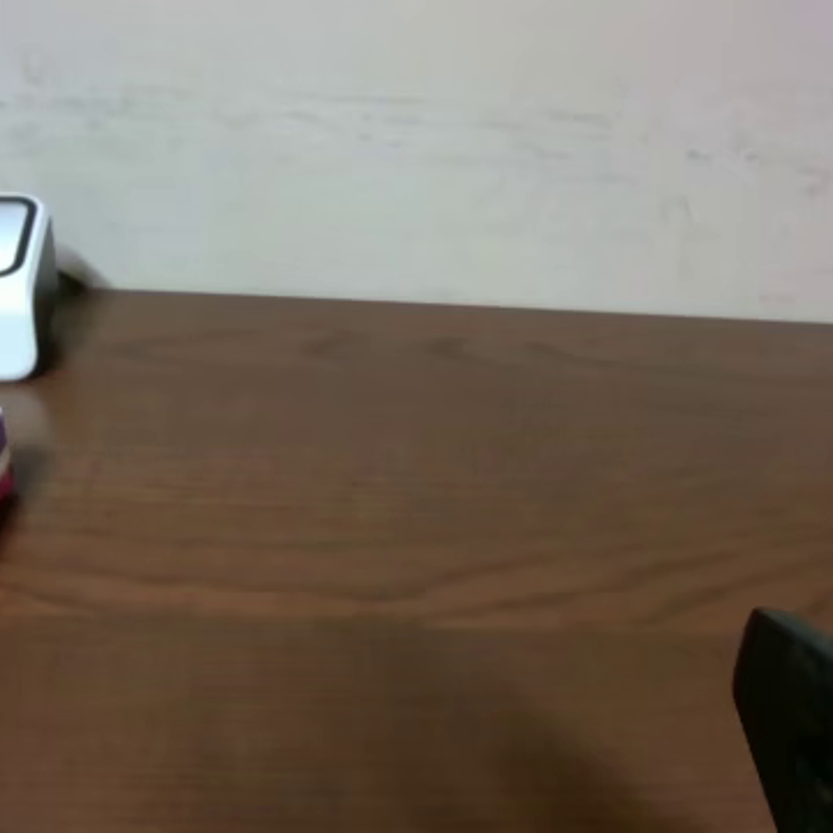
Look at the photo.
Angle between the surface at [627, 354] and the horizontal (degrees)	0 degrees
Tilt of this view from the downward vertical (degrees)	59 degrees
